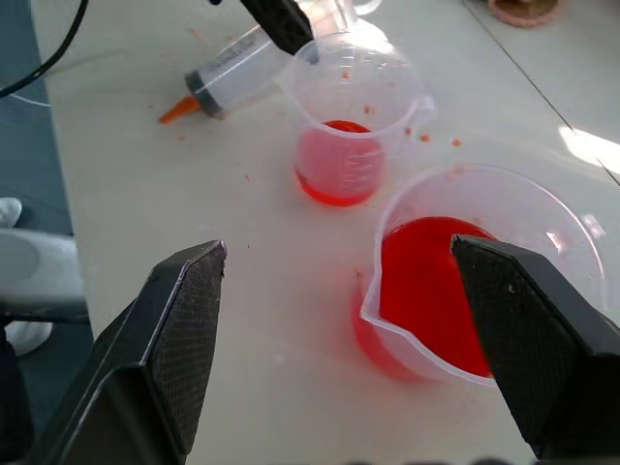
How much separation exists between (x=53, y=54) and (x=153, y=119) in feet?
0.372

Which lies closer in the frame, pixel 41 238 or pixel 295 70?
pixel 295 70

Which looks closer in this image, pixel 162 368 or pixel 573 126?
pixel 162 368

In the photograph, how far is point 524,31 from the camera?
36.4 centimetres

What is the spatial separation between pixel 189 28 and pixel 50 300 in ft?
1.026

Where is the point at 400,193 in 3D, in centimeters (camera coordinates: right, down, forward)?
(4.3, -1.7, 17.4)

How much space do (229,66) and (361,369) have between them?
23.5 cm

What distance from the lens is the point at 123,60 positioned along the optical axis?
1.071ft

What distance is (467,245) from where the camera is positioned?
0.096 metres

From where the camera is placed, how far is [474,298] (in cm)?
9.1

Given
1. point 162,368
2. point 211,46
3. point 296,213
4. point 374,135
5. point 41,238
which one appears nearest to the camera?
point 162,368

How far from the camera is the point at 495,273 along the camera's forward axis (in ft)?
0.264

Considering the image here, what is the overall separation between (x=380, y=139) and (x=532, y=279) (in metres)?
0.173

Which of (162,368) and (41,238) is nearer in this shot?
(162,368)

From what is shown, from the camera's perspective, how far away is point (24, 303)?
1.257ft

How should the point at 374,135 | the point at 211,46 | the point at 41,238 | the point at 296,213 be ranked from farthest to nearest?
1. the point at 41,238
2. the point at 211,46
3. the point at 296,213
4. the point at 374,135

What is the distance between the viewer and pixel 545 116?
0.326 meters

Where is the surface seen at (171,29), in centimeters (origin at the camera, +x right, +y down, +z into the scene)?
(-12.1, -18.3, 34.5)

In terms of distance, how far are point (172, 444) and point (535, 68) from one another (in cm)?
41.0

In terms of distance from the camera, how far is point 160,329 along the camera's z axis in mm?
61

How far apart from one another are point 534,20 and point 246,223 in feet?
1.126

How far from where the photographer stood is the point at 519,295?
71mm

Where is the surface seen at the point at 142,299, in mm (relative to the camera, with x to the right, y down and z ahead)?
(-29, 12, 68)
